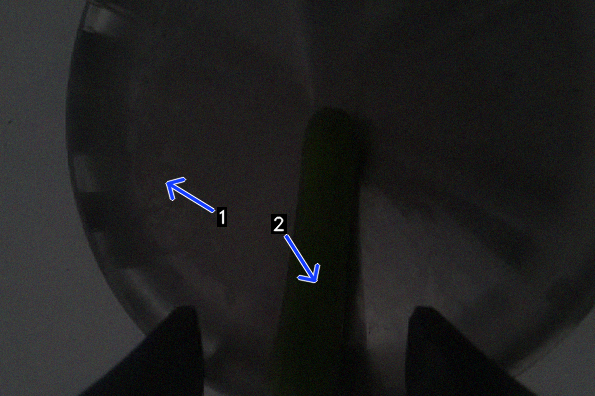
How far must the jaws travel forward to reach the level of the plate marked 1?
For the fingertips to be even with the plate marked 1, the arm must advance 15.0 cm.
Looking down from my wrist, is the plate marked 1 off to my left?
yes
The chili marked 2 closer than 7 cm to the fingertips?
no
